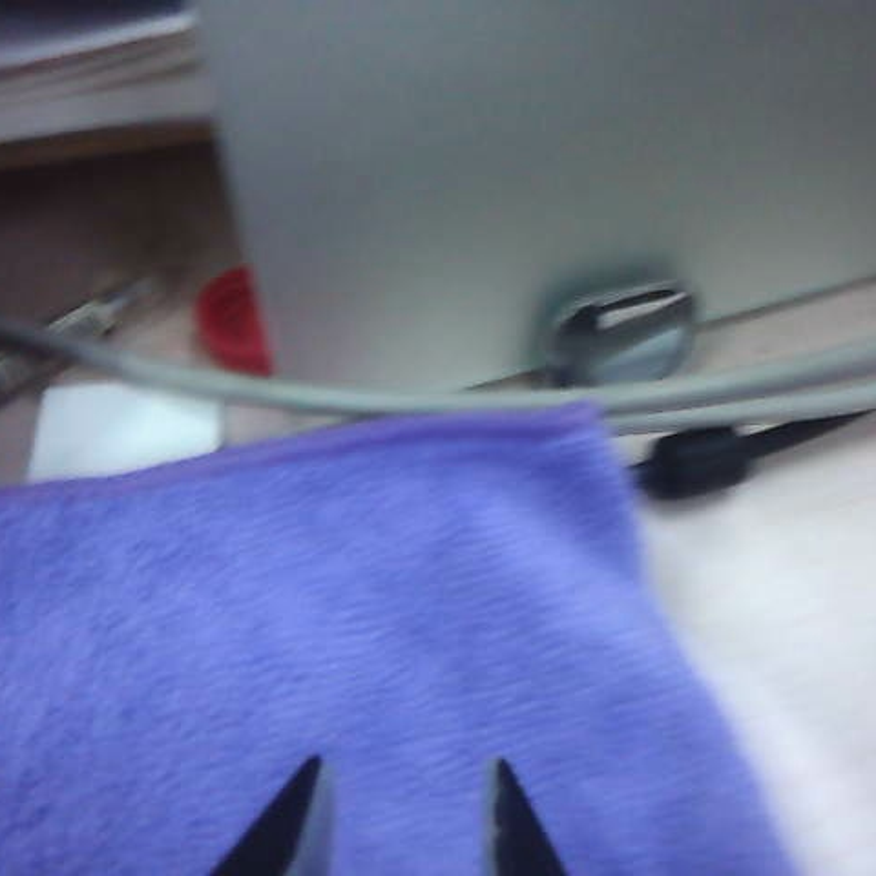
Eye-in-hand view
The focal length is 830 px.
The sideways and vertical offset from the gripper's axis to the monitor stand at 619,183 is 1.4 inches right and 1.6 inches up.
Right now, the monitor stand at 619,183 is 5.1 inches from the gripper tips.
